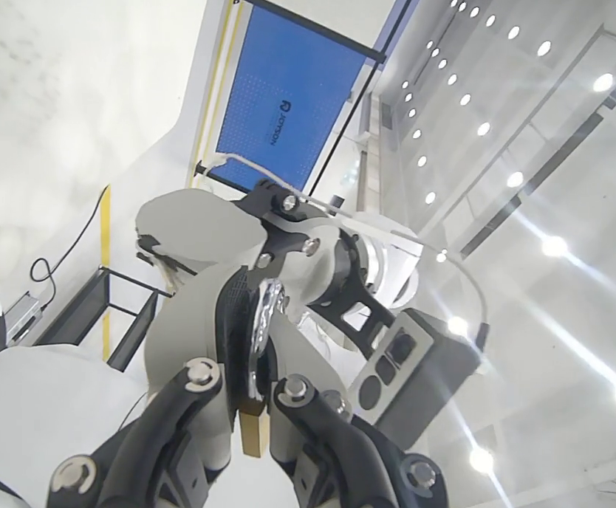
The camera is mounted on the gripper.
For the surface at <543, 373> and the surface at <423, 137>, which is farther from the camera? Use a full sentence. Depth comparison of the surface at <543, 373> and the surface at <423, 137>: the farther is the surface at <423, 137>.
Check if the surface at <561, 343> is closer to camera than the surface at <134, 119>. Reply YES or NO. NO
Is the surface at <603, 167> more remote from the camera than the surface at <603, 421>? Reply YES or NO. YES
